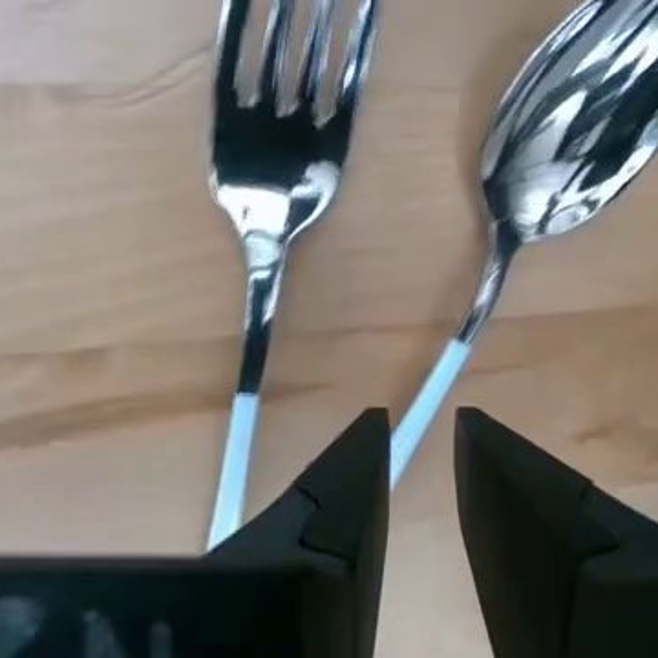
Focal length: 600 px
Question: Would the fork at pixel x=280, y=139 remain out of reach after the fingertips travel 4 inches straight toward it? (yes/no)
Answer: no

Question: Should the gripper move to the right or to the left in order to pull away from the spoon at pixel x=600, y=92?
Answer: left

